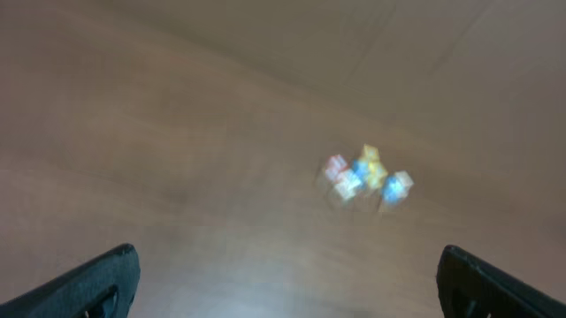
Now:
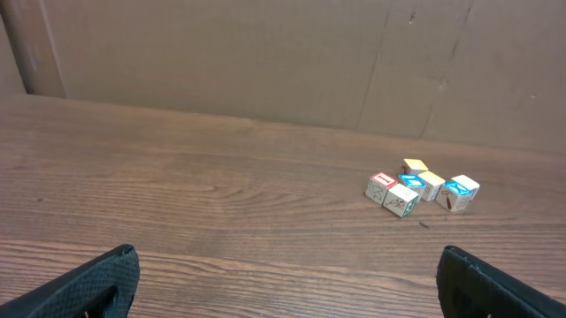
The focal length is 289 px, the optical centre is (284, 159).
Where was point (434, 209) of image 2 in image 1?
[372, 198]
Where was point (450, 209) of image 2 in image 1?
[383, 201]
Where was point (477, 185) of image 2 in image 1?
[411, 183]
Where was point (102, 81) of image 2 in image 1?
out of view
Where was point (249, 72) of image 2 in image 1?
[245, 21]
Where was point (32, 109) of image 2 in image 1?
out of view
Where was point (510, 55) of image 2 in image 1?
[488, 74]
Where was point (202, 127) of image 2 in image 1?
[187, 67]
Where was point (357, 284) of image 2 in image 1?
[291, 251]
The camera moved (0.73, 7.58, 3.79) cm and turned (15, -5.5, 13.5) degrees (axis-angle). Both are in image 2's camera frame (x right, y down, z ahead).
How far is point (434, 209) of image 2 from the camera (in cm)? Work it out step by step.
Same point in image 1: (372, 198)
Lens distortion: small
With the camera's turn undone = (372, 198) rotated by (-15, 5.5, -13.5) degrees = (427, 254)
Disparity in y = 254 - 209 = 45 px
Pixels from centre = 254 - 159 = 95 px
Depth = (focal length * move down - pixels from centre * move ahead) / disparity = (289 * 7.58 - 95 * 3.79) / 45 = (2190.62 - 360.05) / 45 = 1830.57 / 45 = 40.7 cm
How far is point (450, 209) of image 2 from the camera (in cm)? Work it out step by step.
Same point in image 1: (383, 201)
Lens distortion: small
With the camera's turn undone = (383, 201) rotated by (-15, 5.5, -13.5) degrees = (440, 255)
Disparity in y = 255 - 209 = 46 px
Pixels from centre = 255 - 159 = 96 px
Depth = (focal length * move down - pixels from centre * move ahead) / disparity = (289 * 7.58 - 96 * 3.79) / 46 = (2190.62 - 363.84) / 46 = 1826.78 / 46 = 39.7 cm
